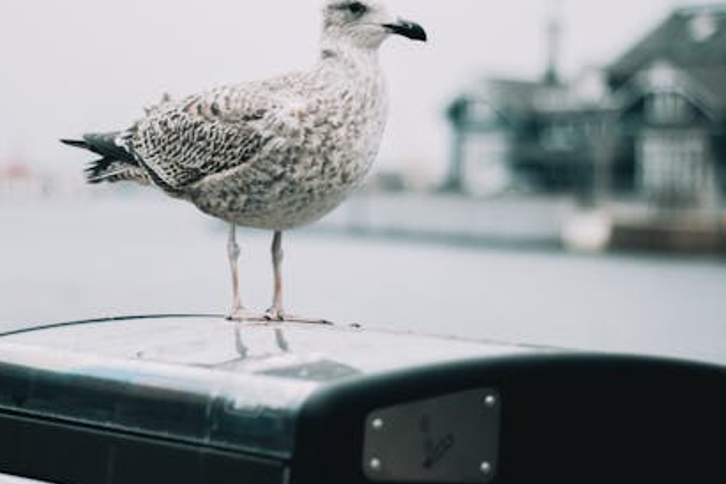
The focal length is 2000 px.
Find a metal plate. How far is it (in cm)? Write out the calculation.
Position in the image: (435, 438)
Edge pixels: (363, 454), (499, 428)
Apparent span = √((499 − 363)² + (454 − 428)²) = 138 px
True span ≈ 16.1 cm
Distance from the camera = focal length × true span ÷ apparent span = 2000 × 16.1 ÷ 138 = 233.3 cm
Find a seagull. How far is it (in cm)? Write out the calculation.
Position in the image: (267, 138)
Edge pixels: (87, 181), (423, 39)
Apparent span = √((423 − 87)² + (181 − 39)²) = 365 px
True span ≈ 49.3 cm
Distance from the camera = focal length × true span ÷ apparent span = 2000 × 49.3 ÷ 365 = 270.1 cm
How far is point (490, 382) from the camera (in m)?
2.354
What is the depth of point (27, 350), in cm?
254.5
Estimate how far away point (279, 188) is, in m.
2.667
